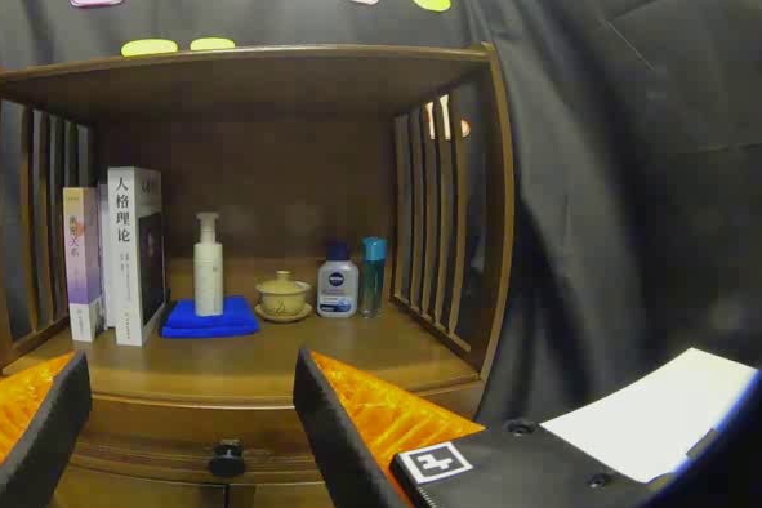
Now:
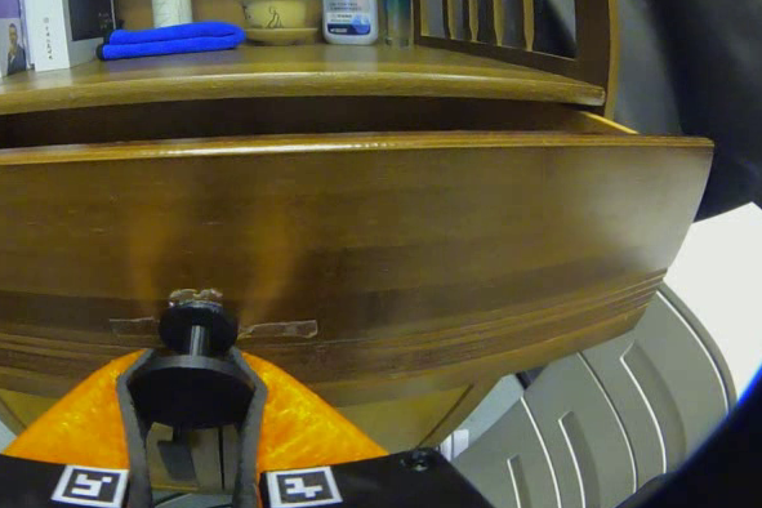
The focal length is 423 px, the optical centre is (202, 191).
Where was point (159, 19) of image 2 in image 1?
[200, 303]
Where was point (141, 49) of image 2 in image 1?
[189, 333]
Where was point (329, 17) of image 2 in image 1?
[321, 299]
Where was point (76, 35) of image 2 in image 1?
[145, 317]
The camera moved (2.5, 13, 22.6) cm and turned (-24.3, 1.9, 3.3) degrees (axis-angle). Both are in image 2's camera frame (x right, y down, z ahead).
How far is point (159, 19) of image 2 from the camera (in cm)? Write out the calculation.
In image 1: (200, 303)
Lens distortion: too large to triangulate
Depth: about 42.3 cm
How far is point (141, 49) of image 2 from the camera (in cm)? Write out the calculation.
In image 1: (189, 333)
Lens distortion: too large to triangulate
Depth: about 37.0 cm
